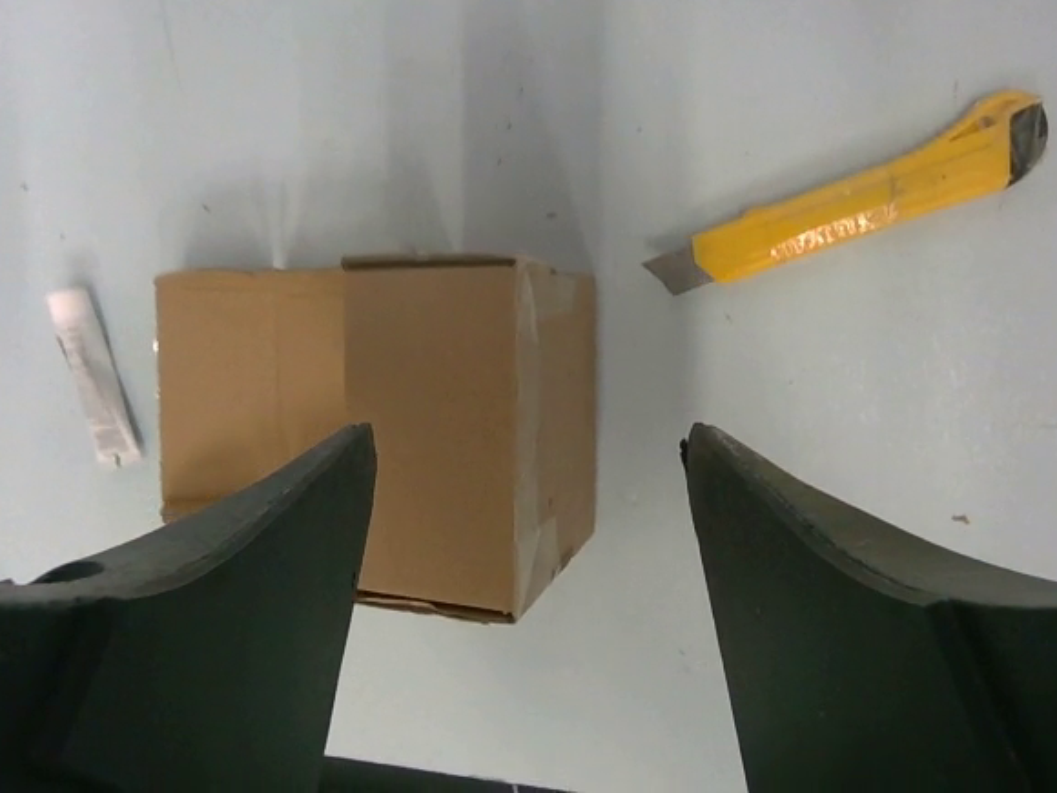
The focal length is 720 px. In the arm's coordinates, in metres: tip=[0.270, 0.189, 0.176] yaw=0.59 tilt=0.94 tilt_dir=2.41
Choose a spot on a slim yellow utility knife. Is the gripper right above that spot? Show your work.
Slim yellow utility knife: pixel (994, 144)
Going straight down, the gripper lands at: (659, 402)
Gap right in the picture ~ 0.122 m
Gap up in the picture ~ 0.092 m
Picture right, in the arm's axes = (cos(yaw), sin(yaw)) = (cos(0.59), sin(0.59)) = (0.831, 0.556)
Picture up, in the arm's axes = (-sin(yaw), cos(yaw)) = (-0.556, 0.831)
Move = gap right * picture right + gap up * picture up = 0.122 * (0.831, 0.556) + 0.092 * (-0.556, 0.831) = (0.050, 0.144) m
Goal = tip + move = (0.270, 0.189) + (0.050, 0.144) = (0.320, 0.333) m
Length of the move = sqrt(0.050**2 + 0.144**2) = 0.152 m
Lined up (within 0.02 m)? 0.152 >= 0.02, so no
